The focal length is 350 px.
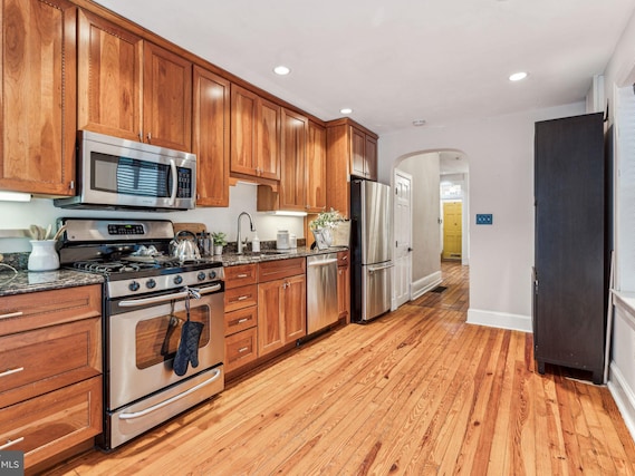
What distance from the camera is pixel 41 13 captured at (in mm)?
1866

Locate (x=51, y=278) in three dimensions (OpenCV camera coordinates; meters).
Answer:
(-1.35, 0.20, 1.73)

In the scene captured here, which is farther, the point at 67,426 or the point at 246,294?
the point at 246,294

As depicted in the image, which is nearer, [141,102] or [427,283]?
[141,102]

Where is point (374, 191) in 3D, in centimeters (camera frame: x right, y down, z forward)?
(71, -59, 445)

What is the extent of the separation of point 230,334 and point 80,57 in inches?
80.1

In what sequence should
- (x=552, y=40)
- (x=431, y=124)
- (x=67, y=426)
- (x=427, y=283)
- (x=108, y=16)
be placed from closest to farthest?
(x=67, y=426) → (x=108, y=16) → (x=552, y=40) → (x=431, y=124) → (x=427, y=283)

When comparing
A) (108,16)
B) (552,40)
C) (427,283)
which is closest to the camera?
(108,16)

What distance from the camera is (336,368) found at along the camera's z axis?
297 cm

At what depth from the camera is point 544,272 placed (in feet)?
9.46

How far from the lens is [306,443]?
1.95 m

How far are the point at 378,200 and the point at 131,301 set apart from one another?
3332 millimetres

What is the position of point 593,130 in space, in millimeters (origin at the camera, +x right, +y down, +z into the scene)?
(2064, -803, 2723)

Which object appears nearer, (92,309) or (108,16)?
(92,309)

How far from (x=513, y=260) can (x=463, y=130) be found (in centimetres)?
171

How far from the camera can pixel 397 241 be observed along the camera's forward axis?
5.14 metres

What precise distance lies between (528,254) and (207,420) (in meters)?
3.85

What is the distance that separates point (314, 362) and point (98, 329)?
1817 millimetres

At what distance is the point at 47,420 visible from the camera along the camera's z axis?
158cm

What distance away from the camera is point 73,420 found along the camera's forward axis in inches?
65.9

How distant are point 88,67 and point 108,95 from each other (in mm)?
175

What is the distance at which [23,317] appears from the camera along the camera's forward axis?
4.93 feet

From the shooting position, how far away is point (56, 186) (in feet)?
6.42
